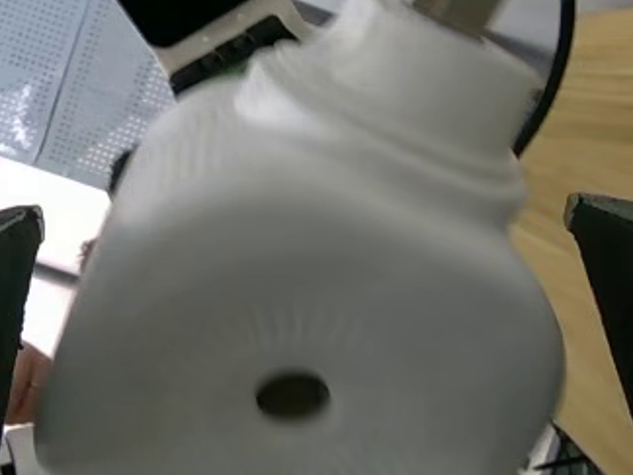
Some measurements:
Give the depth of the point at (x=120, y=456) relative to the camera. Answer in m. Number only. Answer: 0.091
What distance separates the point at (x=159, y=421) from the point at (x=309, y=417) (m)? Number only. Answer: 0.018
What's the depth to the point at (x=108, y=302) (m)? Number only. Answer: 0.083
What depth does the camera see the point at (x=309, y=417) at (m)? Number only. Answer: 0.093
